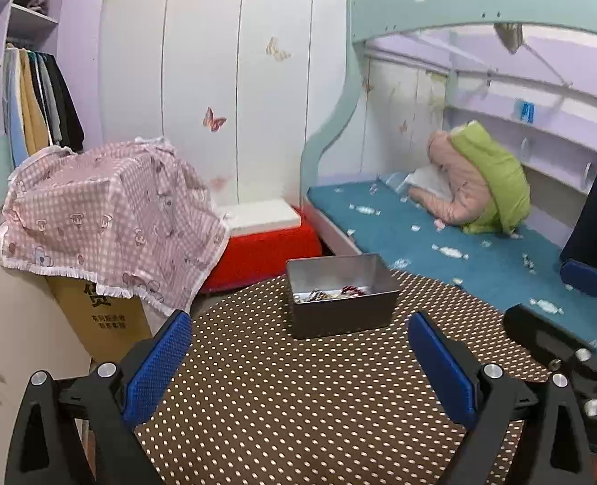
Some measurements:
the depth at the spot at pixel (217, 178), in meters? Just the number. 1.469
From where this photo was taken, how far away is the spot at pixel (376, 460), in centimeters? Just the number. 20.5
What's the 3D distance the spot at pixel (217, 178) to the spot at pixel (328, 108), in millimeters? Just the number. 761
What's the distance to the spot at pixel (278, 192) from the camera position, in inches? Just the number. 64.6
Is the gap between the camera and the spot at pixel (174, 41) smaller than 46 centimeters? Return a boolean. false
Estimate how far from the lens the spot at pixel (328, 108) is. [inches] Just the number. 58.3
